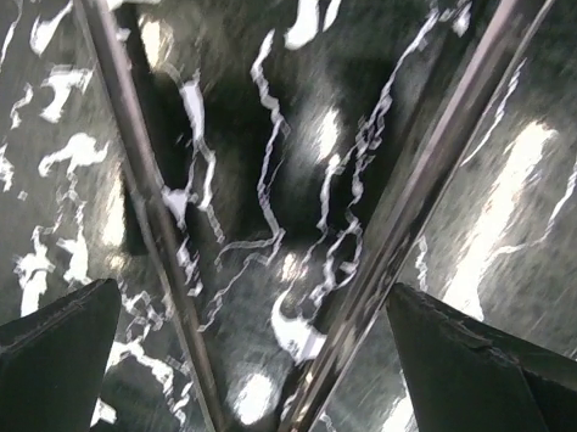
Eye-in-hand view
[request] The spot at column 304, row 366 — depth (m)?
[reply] 0.184 meters
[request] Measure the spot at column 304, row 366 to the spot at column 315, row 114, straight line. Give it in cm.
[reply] 9.7 centimeters
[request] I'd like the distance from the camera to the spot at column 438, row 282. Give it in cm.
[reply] 17.4 centimeters
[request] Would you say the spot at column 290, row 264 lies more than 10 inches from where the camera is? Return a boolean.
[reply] false
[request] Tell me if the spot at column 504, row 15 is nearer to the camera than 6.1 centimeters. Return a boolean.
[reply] false
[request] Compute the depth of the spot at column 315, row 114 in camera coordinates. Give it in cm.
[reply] 14.8 centimeters
